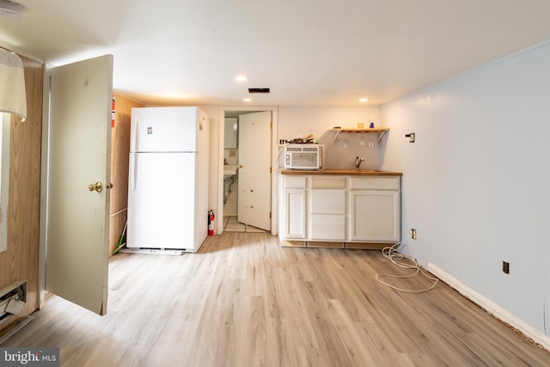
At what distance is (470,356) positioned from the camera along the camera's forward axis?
4.43 ft

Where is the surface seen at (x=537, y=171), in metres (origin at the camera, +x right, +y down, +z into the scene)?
(1.67, -0.08, 1.52)

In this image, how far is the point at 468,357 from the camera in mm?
1337

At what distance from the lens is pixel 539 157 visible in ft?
4.96

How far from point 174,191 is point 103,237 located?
129cm

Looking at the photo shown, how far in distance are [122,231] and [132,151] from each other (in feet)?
3.40

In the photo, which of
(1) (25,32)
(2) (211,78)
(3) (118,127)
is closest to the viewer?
(1) (25,32)

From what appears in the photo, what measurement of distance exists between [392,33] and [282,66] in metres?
0.86

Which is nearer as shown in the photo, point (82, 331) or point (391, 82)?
point (82, 331)

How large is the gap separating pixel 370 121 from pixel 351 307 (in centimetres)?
267

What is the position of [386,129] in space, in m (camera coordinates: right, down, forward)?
(1.53, -0.74, 3.27)

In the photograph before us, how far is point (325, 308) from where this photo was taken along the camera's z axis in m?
1.79

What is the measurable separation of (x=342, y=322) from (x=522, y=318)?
1175 mm

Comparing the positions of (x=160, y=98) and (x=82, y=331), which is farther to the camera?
(x=160, y=98)

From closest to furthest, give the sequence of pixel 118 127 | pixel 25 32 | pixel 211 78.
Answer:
pixel 25 32
pixel 211 78
pixel 118 127

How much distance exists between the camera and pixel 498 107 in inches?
69.9

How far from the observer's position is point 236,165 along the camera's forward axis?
465 centimetres

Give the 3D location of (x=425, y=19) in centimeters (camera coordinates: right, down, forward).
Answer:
(83, -91, 132)

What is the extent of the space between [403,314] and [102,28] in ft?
9.03

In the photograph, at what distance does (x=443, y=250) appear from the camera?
2.28 m

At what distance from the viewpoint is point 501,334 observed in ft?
5.06

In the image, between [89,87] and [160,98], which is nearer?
[89,87]

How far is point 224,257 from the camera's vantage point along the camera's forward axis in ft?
9.04
